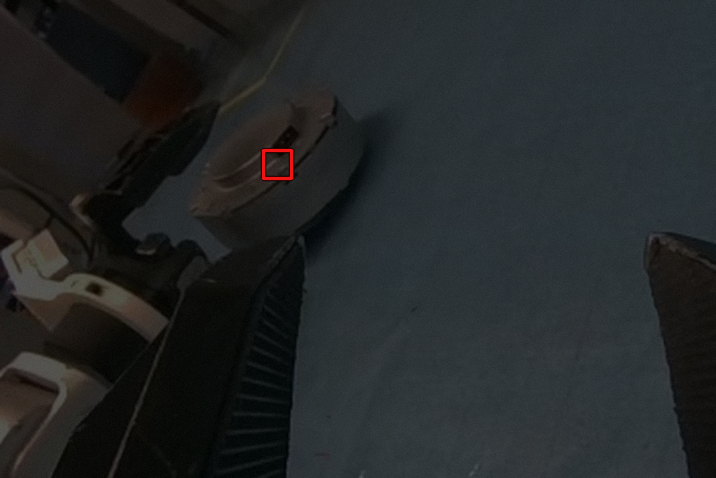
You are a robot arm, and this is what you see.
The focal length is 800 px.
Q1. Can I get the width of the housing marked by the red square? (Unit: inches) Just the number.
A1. 3.9

